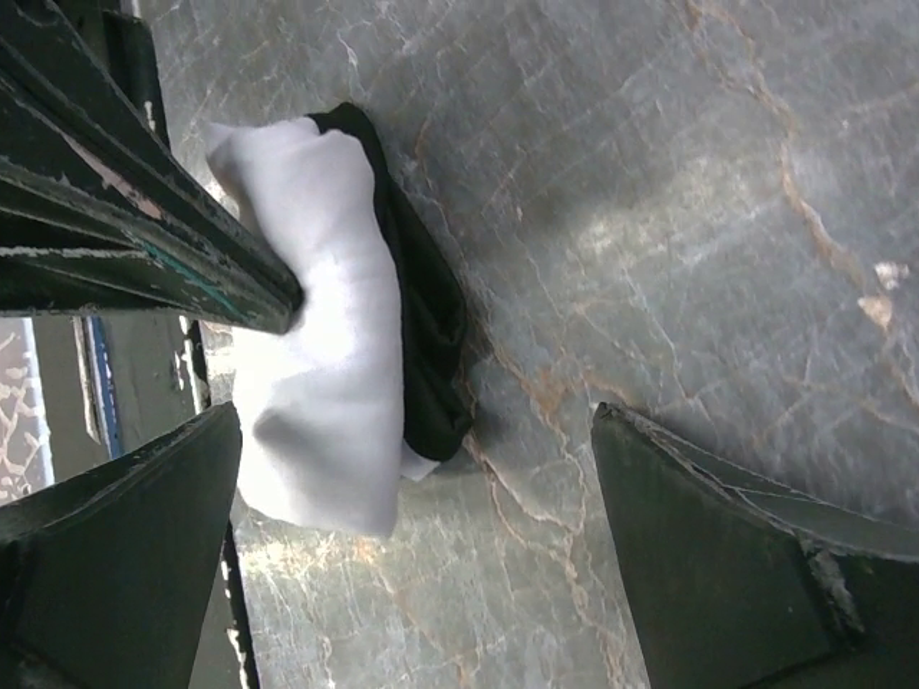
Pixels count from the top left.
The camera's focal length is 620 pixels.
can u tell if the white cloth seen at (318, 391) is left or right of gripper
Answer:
left
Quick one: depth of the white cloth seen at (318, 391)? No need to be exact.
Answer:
15 cm
